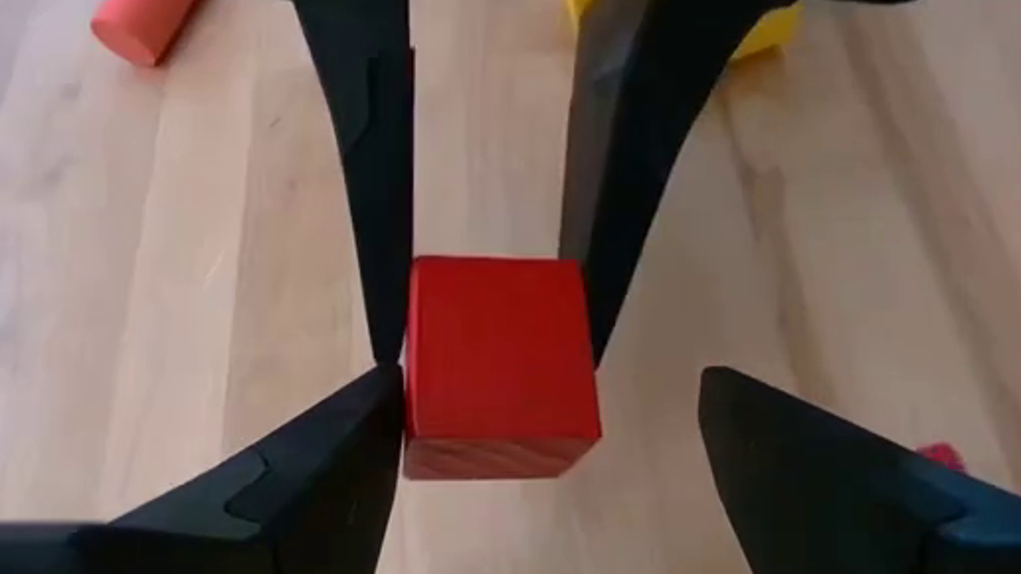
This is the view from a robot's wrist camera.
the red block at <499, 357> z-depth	0.10 m
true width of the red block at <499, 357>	0.03 m
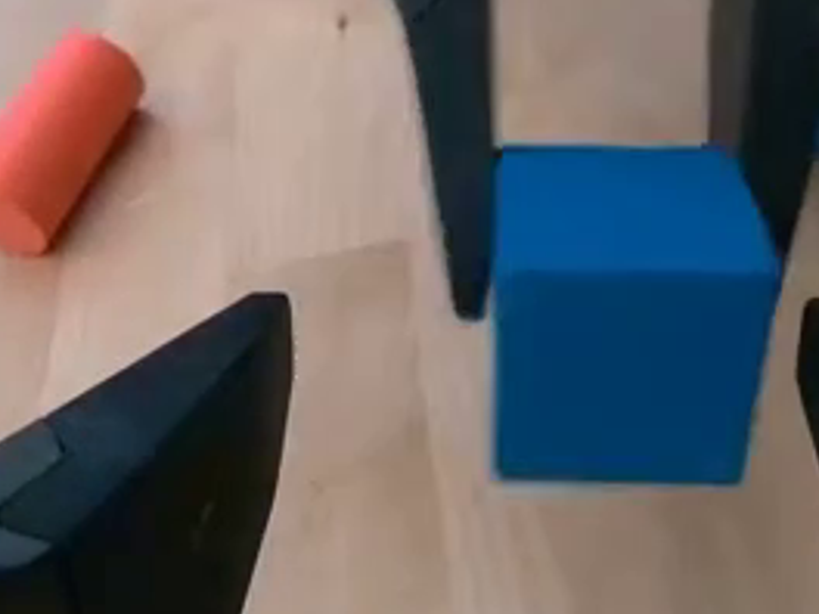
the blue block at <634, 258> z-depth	0.10 m
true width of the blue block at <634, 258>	0.03 m
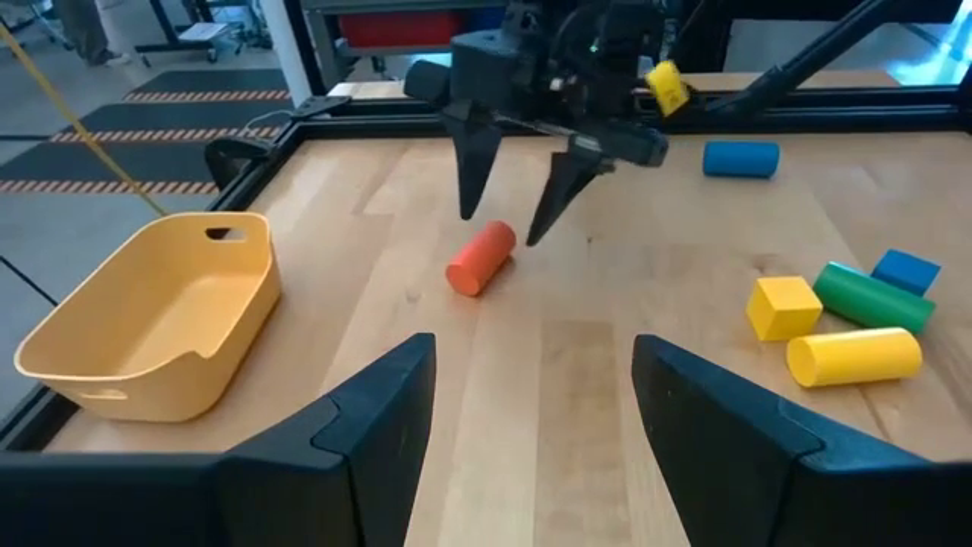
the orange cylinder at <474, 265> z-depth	0.36 m
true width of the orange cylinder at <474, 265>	0.03 m
